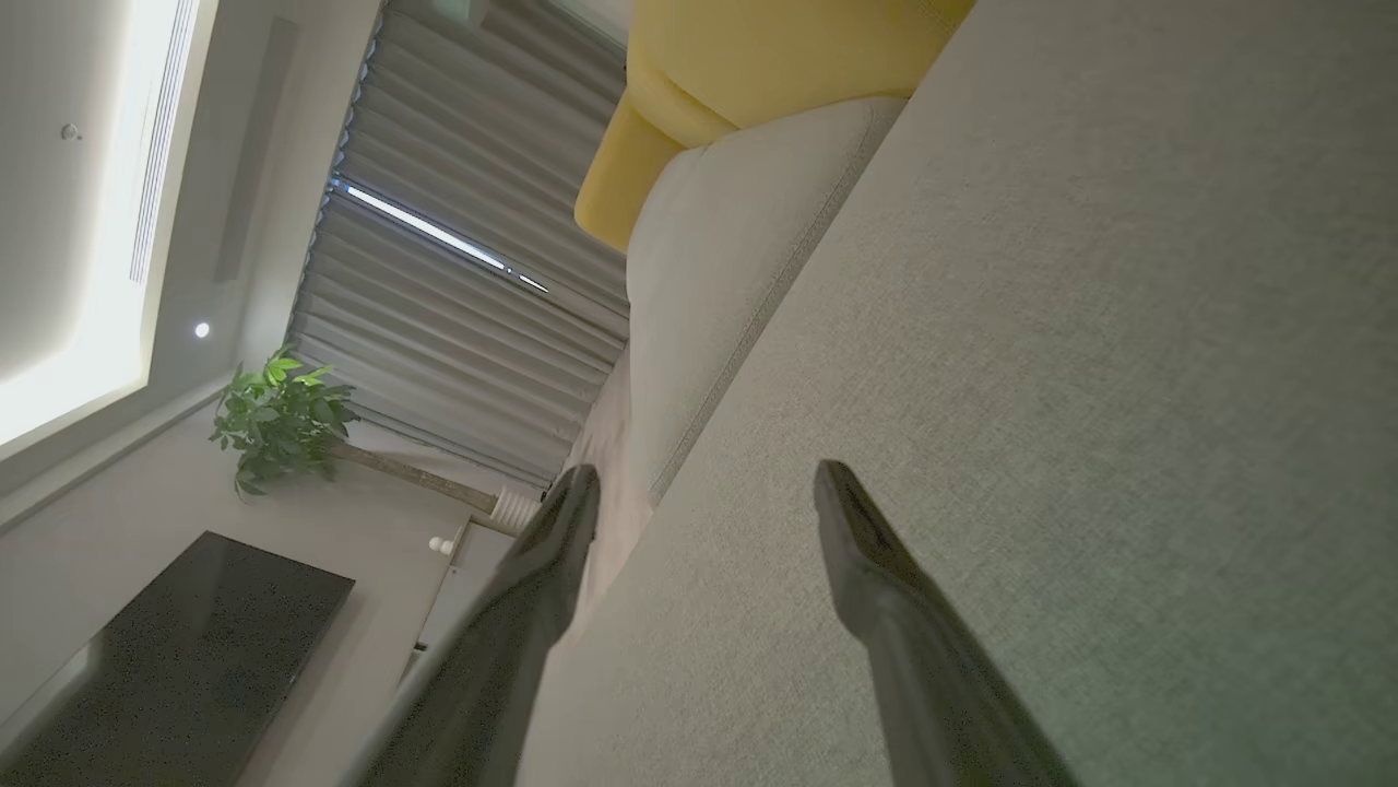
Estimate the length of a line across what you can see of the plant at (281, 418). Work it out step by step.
Physical size: about 66.3 cm
Opposite edges: (268, 359), (294, 472)
Size in pixels = sqrt((294 - 268)^2 + (472 - 359)^2) = 116 px
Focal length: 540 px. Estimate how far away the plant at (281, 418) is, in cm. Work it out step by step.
Distance = focal length * physical size / size in pixels = 540 * 66.3 / 116 = 308.6 cm
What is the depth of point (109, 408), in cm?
264.7
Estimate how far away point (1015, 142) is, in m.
0.234
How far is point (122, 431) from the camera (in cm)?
273.5
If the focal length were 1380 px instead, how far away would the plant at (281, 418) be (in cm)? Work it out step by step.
Distance = focal length * physical size / size in pixels = 1380 * 66.3 / 116 = 788.7 cm
